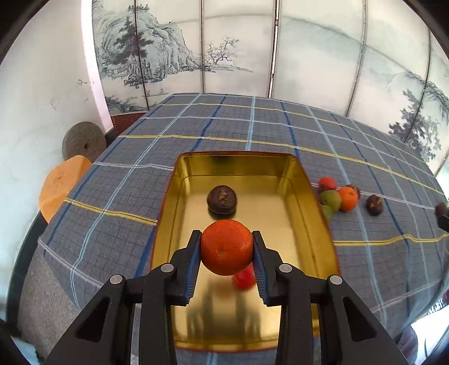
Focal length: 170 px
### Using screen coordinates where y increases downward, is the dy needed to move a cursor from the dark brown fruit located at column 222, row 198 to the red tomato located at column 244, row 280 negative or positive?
Positive

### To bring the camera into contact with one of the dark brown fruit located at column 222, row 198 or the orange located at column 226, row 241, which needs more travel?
The dark brown fruit

